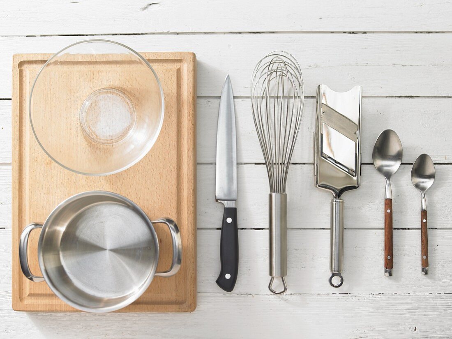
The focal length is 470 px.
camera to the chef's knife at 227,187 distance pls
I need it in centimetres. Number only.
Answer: 64.2
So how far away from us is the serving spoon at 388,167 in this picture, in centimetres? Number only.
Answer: 64.3
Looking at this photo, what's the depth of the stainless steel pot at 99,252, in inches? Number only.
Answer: 24.2
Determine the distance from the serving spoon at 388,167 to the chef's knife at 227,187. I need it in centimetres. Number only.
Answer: 22.2
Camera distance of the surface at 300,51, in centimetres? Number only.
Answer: 65.2
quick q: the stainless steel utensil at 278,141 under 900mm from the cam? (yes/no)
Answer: Yes
